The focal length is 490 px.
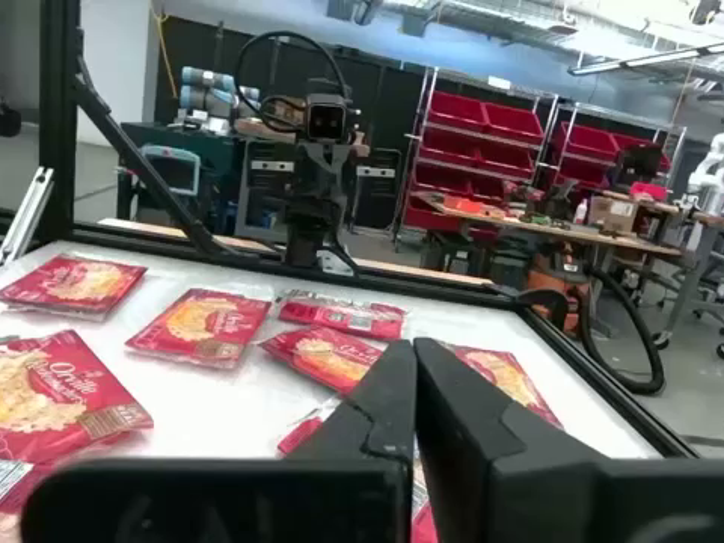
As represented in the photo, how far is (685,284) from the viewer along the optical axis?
3348 millimetres

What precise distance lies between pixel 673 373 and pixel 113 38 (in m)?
5.226

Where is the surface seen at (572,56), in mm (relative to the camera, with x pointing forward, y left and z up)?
(5118, -2224, 2271)

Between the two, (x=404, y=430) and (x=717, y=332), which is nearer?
(x=404, y=430)

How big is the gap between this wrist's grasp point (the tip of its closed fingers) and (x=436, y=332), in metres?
0.546

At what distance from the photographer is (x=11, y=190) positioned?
3.262 metres

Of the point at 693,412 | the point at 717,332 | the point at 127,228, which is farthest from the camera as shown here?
the point at 717,332

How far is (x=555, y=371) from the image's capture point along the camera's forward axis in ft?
1.966

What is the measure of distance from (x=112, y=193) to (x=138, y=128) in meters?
1.688

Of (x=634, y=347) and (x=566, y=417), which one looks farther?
(x=634, y=347)

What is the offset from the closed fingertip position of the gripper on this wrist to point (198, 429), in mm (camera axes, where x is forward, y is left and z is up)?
(255, 134, -99)

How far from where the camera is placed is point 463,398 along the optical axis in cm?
7.4

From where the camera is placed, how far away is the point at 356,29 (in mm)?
4878

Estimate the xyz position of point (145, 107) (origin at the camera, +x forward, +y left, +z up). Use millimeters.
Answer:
(4591, 2050, 1550)

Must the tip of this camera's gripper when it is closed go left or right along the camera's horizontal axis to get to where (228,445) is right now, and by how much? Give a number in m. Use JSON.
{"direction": "left", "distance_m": 0.108}

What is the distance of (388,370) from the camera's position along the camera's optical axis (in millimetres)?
86

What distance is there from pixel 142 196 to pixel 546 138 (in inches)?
142.70

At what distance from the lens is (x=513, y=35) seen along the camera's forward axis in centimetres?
497.7

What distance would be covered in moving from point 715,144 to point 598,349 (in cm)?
147.8

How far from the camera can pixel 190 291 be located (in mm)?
580

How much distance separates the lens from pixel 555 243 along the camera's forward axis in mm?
3259

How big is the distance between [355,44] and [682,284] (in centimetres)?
365.5

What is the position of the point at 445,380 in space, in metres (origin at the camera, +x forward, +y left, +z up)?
(0.081, -0.014, -0.018)

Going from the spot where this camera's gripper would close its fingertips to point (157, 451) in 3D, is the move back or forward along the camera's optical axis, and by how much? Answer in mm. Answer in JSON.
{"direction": "forward", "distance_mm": 224}

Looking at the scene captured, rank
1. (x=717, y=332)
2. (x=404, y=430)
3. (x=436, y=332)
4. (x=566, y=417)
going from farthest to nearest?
(x=717, y=332) → (x=436, y=332) → (x=566, y=417) → (x=404, y=430)

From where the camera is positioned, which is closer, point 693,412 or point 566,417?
point 566,417

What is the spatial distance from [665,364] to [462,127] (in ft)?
8.198
